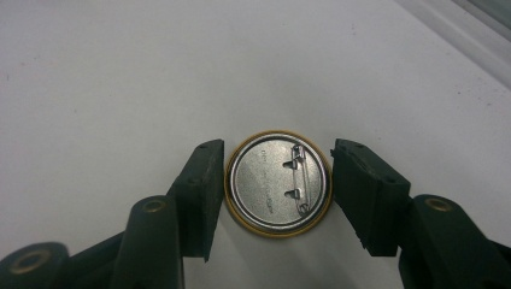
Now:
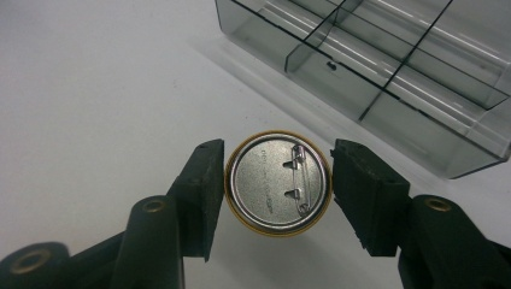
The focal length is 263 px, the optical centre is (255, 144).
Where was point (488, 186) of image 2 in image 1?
out of view
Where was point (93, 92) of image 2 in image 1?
[248, 25]
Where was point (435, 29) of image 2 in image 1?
out of view
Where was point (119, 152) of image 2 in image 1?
[287, 110]
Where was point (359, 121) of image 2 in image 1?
out of view
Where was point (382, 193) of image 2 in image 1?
on the gripper
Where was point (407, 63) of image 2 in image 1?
out of view
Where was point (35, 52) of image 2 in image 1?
out of view
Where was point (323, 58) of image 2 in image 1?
out of view
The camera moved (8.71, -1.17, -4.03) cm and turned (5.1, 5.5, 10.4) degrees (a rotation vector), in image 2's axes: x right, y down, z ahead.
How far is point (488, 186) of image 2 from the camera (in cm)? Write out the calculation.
In image 1: out of view, so can't triangulate
Depth by eye ~ 15.8 cm
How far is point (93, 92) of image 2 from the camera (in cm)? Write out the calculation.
In image 1: (248, 25)
Lens distortion: small
Corrected for the turn = (248, 25) rotated by (-5.1, -5.5, -10.4) degrees = (205, 56)
Shift in x = 205 - 93 = 112 px
Pixels from centre = 205 - 255 = -50 px
Depth = (focal length * move right - pixels from centre * move ahead) / shift = (263 * 8.71 - (-50) * (-4.03)) / 112 = (2290.73 - 201.5) / 112 = 2089.23 / 112 = 18.7 cm
